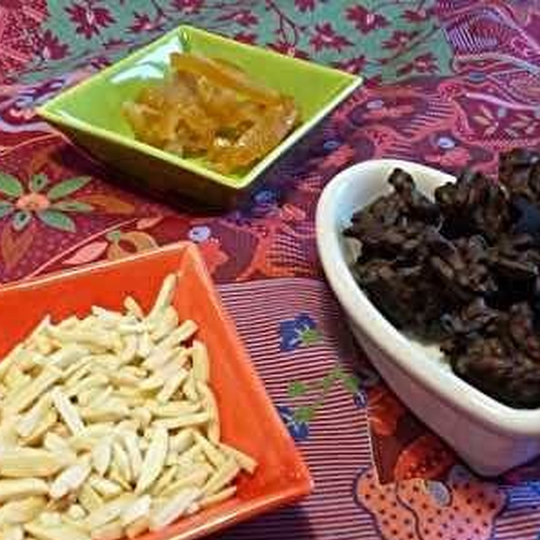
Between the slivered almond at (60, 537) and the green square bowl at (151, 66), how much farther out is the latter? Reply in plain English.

By about 0.223 m.

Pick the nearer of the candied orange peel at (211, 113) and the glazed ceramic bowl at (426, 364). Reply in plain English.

The glazed ceramic bowl, it seems.

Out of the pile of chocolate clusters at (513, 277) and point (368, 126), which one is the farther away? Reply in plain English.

Looks like point (368, 126).

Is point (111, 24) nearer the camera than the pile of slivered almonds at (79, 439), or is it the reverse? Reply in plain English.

The pile of slivered almonds at (79, 439) is closest.

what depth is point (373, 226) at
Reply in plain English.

Approximately 0.403 m.

